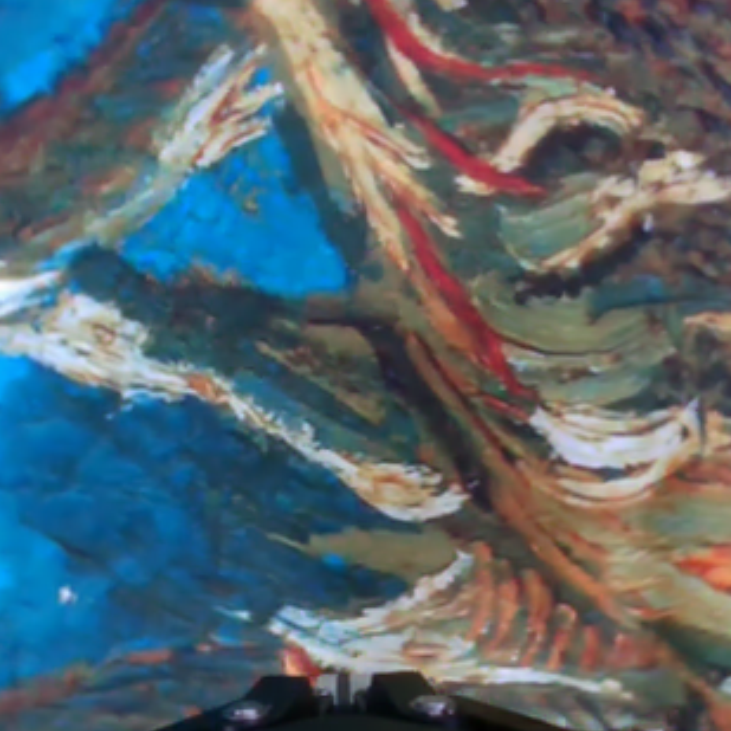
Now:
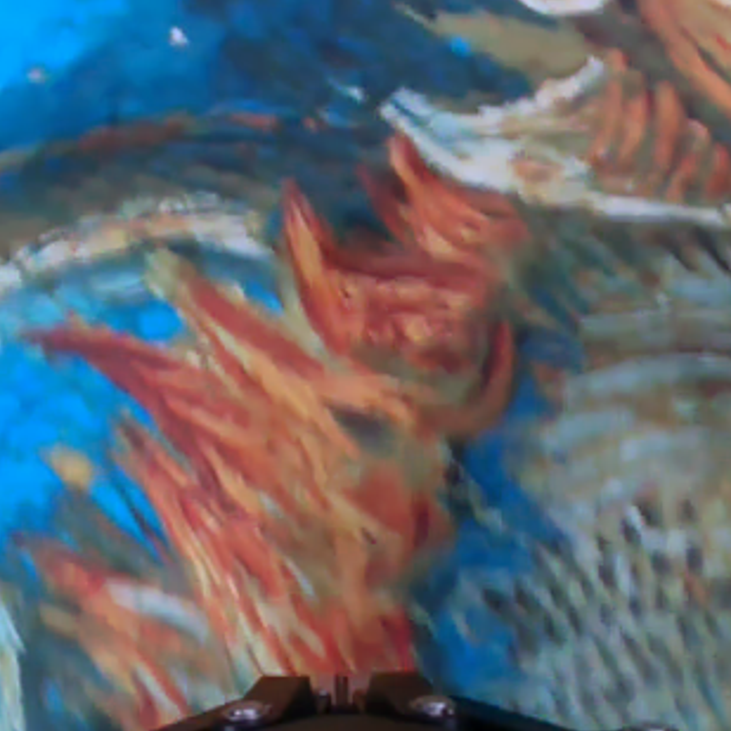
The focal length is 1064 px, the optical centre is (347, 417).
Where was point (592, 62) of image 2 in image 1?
[461, 556]
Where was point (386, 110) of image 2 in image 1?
[275, 626]
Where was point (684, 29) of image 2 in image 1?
[540, 525]
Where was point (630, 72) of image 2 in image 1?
[497, 561]
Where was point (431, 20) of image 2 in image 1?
[304, 543]
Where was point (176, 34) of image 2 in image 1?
[64, 592]
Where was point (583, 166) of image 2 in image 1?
[468, 645]
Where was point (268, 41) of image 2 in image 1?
[153, 586]
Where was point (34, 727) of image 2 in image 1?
out of view
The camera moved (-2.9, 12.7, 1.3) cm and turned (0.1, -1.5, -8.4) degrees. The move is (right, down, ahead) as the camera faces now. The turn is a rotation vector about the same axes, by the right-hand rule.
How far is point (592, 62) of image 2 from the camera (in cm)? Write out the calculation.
Match in image 1: (461, 556)
Lens distortion: small
With the camera's turn undone = (461, 556) rotated by (-0.1, 1.5, 8.4) degrees = (467, 576)
Parallax in y = 576 − 62 = 514 px
Pixels from centre = 576 − 417 = 159 px
Depth = (focal length × move down − pixels from centre × move ahead) / parallax = (1064 × 12.7 − 159 × 1.3) / 514 = (13512.8 − 206.7) / 514 = 13306.1 / 514 = 25.9 cm
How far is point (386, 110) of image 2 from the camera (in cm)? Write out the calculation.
Match in image 1: (275, 626)
Lens distortion: small
With the camera's turn undone = (275, 626) rotated by (-0.1, 1.5, 8.4) degrees = (273, 617)
Parallax in y = 617 − 110 = 507 px
Pixels from centre = 617 − 417 = 200 px
Depth = (focal length × move down − pixels from centre × move ahead) / parallax = (1064 × 12.7 − 200 × 1.3) / 507 = (13512.8 − 260) / 507 = 13252.8 / 507 = 26.1 cm
